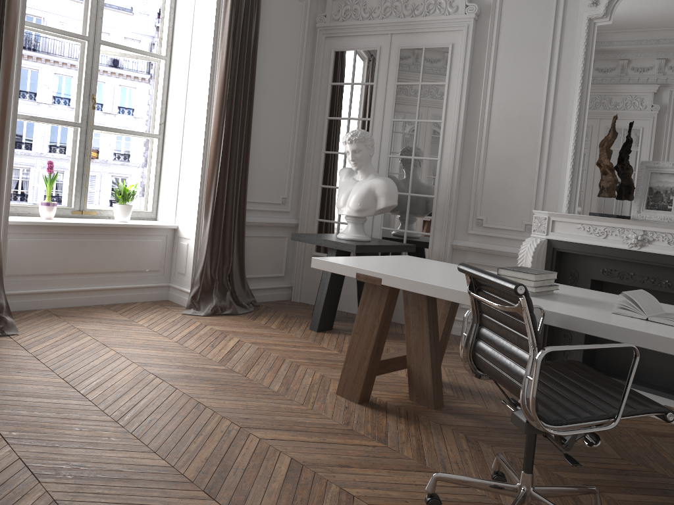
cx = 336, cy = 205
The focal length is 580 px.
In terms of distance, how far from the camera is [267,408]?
298cm

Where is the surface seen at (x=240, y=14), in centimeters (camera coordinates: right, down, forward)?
(-83, -165, 503)

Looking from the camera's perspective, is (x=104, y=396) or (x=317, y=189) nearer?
(x=104, y=396)

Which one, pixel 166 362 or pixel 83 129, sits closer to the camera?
pixel 166 362

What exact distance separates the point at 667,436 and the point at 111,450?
9.22ft

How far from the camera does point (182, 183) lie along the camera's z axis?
17.2ft

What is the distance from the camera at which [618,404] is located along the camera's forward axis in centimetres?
190

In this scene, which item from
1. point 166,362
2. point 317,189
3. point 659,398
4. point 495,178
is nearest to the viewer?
point 166,362

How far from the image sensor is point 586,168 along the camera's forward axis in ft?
14.7

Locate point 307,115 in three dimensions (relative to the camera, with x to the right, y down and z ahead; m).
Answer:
(-0.30, -0.91, 5.86)

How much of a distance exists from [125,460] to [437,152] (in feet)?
11.9

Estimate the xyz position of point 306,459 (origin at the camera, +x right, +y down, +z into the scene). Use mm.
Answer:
(-130, 1079, 2462)

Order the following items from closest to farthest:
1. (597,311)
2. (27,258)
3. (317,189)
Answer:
1. (597,311)
2. (27,258)
3. (317,189)

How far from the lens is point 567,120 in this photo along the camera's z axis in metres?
4.66

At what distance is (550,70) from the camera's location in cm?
473

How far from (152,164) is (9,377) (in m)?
2.82

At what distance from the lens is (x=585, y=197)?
4.49 meters

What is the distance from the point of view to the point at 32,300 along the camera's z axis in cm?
448

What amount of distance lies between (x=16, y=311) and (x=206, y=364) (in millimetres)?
1821

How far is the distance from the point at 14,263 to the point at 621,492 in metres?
4.18

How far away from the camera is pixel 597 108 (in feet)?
14.6

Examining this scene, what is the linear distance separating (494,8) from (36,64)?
5625 millimetres
